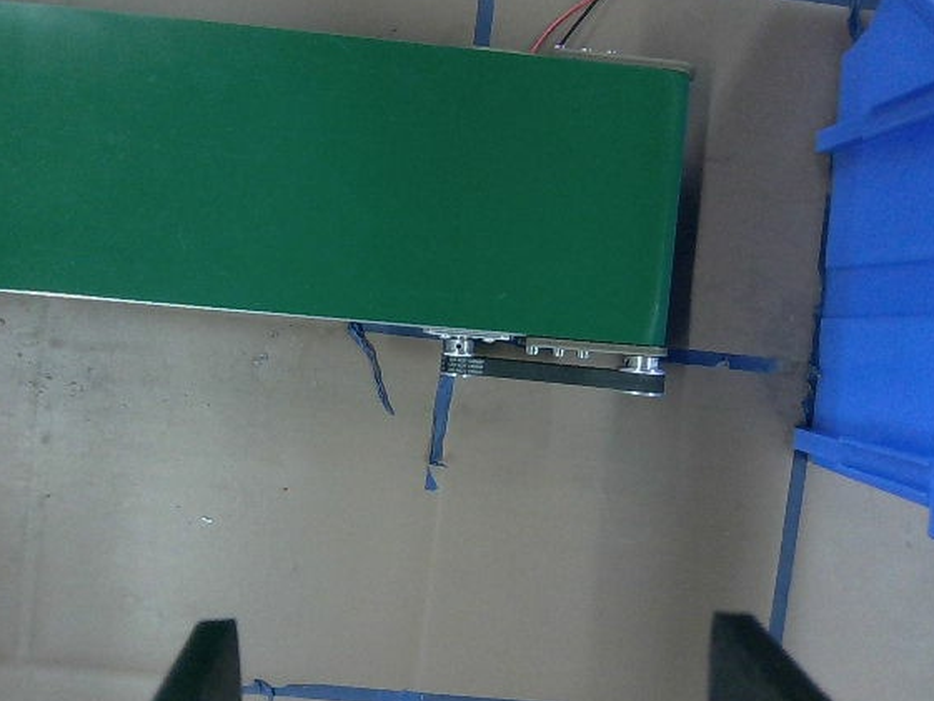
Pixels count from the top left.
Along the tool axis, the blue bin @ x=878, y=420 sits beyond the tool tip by 10.7 in.
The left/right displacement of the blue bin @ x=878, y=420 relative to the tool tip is 9.7 in right.
